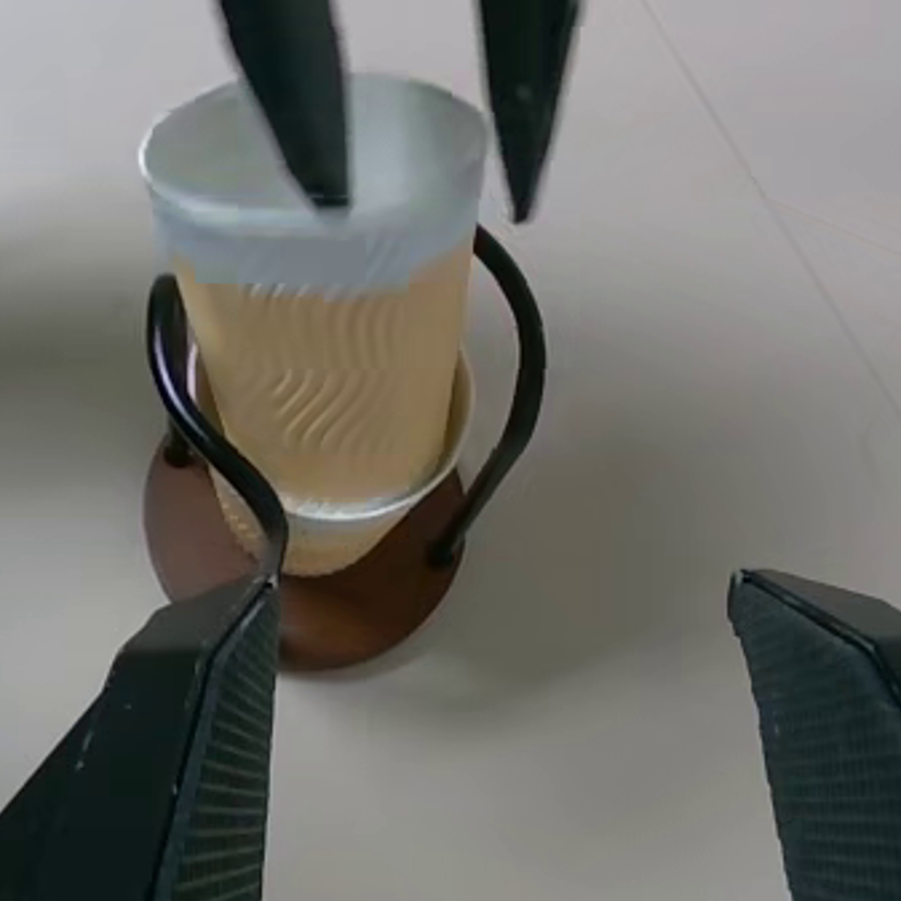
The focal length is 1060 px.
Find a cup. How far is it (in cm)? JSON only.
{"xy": [330, 316], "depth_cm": 21.3}
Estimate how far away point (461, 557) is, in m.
0.349
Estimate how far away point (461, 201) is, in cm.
20.5
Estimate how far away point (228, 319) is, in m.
0.218
